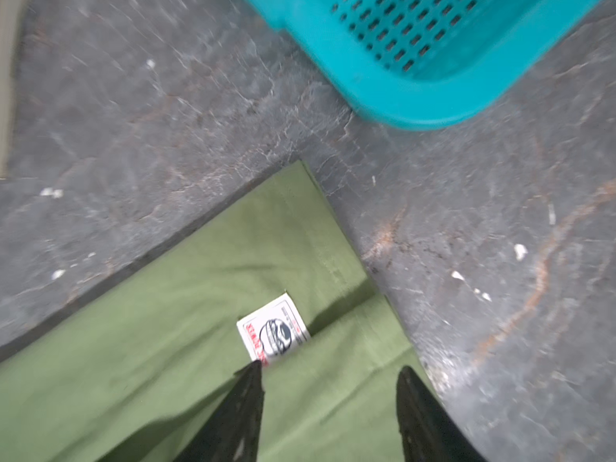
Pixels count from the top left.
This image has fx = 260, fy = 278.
how much to move the arm left or right and up or down so it lines up with the green fabric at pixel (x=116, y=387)
Answer: 14.6 cm left, 8.6 cm down
Tool frame: the teal plastic basket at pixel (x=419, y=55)'s up/down offset from the tool axis?
Answer: 10.5 cm up
how far r the fingers from the white care label
Answer: 9.9 cm
How far is the green fabric in front of your fingers, counting only the direction they point?
Answer: 5.5 cm
Am I to the right of the teal plastic basket, meaning I should slide left? Write 1 for yes and 0 for no.
Answer: 0
How far is the teal plastic basket beyond where the jaws currently end, along the gripper axis?
Answer: 15.7 cm
